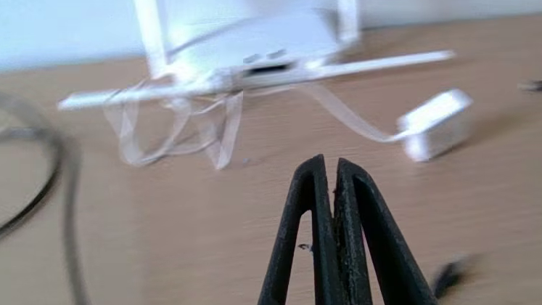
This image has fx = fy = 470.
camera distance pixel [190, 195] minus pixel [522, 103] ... -9.6cm
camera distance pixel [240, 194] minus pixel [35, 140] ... -7.0cm
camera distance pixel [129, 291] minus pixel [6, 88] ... -22.6cm
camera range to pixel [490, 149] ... 46.8cm
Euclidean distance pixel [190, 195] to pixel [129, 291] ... 10.7cm
